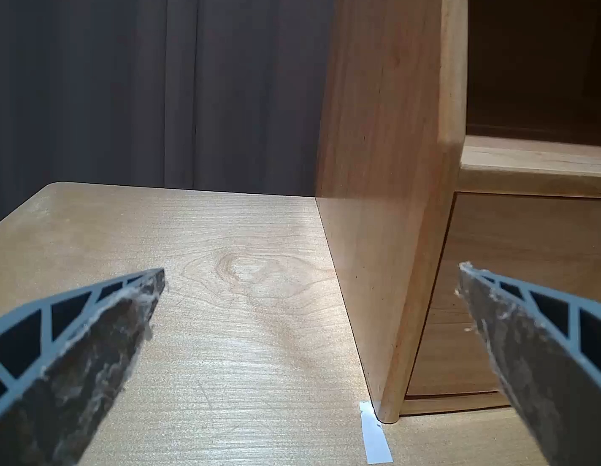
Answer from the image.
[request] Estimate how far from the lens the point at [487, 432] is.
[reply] 25.9 centimetres.
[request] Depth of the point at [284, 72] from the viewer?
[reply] Around 94.8 centimetres.
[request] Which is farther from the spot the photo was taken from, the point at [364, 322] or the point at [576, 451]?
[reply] The point at [364, 322] sits farther back.
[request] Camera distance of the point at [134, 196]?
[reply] About 52.0 centimetres.
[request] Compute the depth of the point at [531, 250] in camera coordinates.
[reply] Somewhere near 21.6 centimetres.
